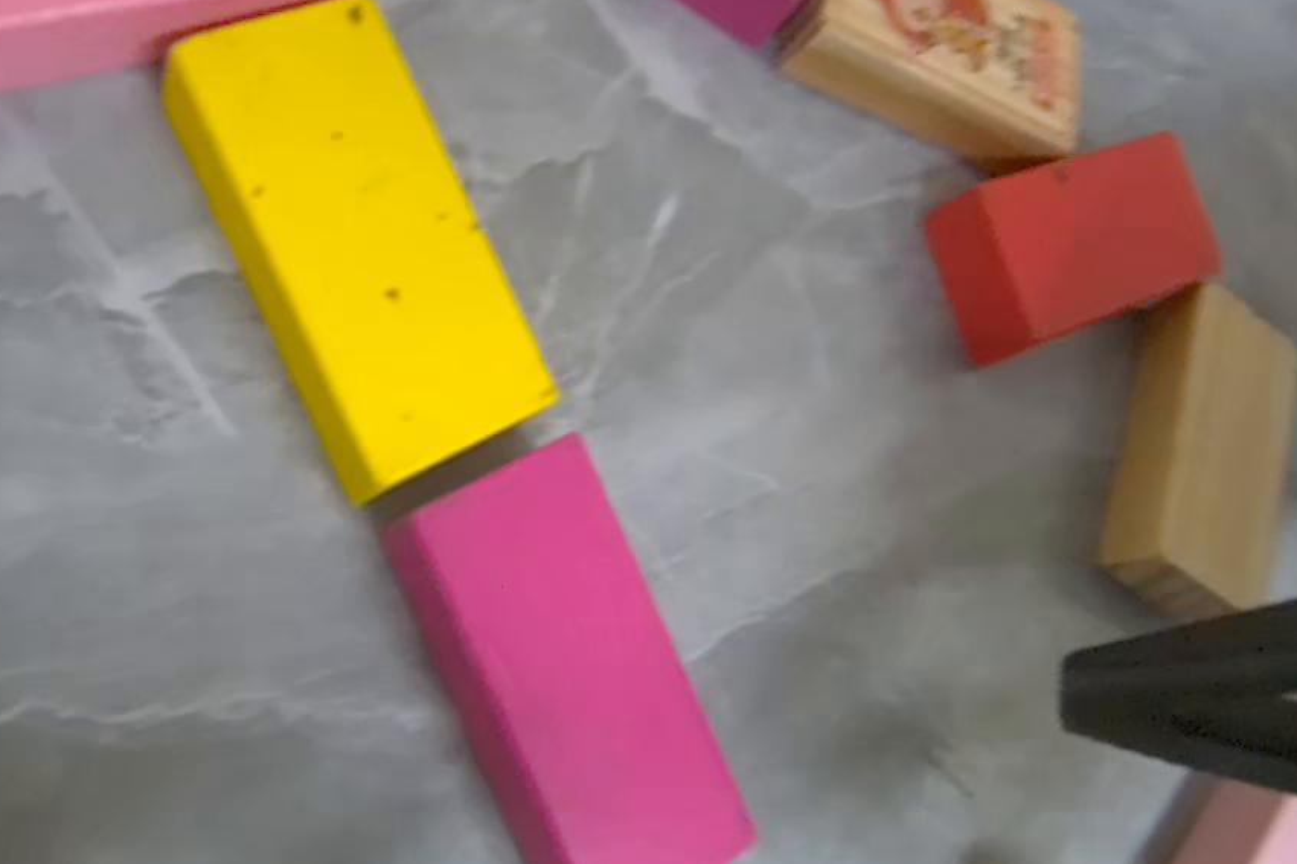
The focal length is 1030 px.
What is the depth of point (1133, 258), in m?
0.199
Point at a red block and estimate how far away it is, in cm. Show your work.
Pixel: (1081, 236)
Opposite edges: (1044, 165), (1100, 321)
Apparent span = √((1100 - 1044)² + (321 - 165)²) = 166 px
Real span ≈ 3.0 cm
Distance from the camera = focal length · real span / apparent span = 1030 · 3.0 / 166 = 18.6 cm
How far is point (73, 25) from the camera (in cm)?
12.9
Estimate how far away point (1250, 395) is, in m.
0.207
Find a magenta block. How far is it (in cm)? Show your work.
Pixel: (523, 579)
Opposite edges: (471, 747), (675, 655)
Apparent span = √((675 - 471)² + (747 - 655)²) = 224 px
Real span ≈ 3.1 cm
Distance from the camera = focal length · real span / apparent span = 1030 · 3.1 / 224 = 14.3 cm
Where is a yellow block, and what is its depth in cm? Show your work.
Pixel: (299, 110)
Opposite edges: (254, 20), (457, 451)
Apparent span = √((457 - 254)² + (451 - 20)²) = 476 px
Real span ≈ 6.0 cm
Distance from the camera = focal length · real span / apparent span = 1030 · 6.0 / 476 = 13.0 cm
